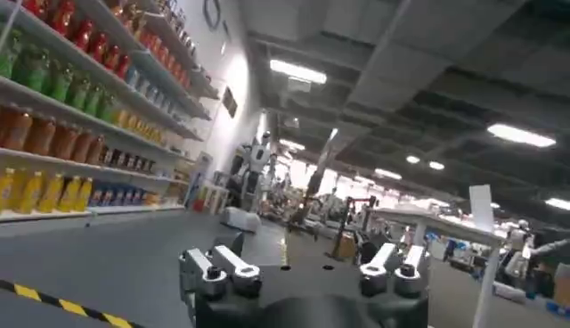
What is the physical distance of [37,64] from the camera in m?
1.510

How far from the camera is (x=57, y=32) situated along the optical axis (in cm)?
149.0

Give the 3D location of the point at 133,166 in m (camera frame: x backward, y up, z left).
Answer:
(-3.013, 0.037, 1.595)

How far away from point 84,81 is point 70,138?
392 mm

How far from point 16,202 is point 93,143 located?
2.117 ft

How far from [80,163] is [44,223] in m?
0.451

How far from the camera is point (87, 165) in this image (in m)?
2.135

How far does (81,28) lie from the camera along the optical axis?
177.5 centimetres

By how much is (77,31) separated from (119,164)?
1.307 metres

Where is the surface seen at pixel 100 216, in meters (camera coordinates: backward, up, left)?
(-2.435, -0.385, 1.568)

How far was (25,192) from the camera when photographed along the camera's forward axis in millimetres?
1708

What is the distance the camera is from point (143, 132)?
9.886ft

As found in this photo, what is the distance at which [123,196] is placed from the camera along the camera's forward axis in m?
2.971

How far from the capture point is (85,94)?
1.916m

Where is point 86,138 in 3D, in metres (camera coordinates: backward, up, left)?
(-2.112, 0.226, 1.458)

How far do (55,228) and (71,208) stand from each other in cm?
18.5

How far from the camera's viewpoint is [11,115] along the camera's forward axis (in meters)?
1.527
